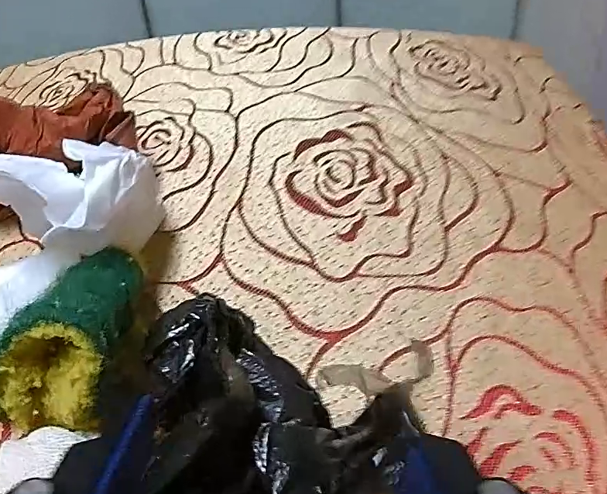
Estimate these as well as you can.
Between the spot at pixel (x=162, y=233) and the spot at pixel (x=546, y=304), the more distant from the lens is the spot at pixel (x=162, y=233).
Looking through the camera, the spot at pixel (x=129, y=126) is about 7.0 inches away.
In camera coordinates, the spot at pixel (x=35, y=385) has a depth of 4.0 inches.
